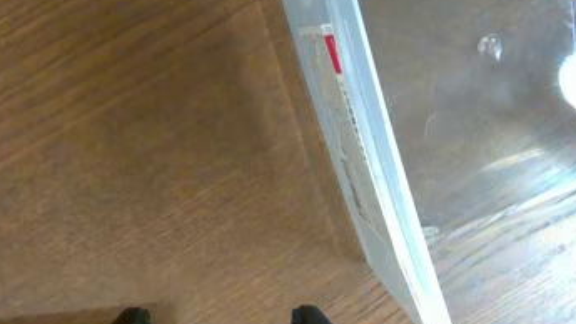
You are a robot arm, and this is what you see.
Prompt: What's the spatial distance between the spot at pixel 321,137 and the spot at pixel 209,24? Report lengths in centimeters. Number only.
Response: 7.1

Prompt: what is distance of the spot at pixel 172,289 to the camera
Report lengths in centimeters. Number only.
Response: 24.4

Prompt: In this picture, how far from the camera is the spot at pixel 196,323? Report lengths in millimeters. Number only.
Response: 250

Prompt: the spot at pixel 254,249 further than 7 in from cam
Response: yes

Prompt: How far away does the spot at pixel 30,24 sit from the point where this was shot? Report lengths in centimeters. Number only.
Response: 20.9

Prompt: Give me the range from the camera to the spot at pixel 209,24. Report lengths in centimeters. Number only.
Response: 22.6

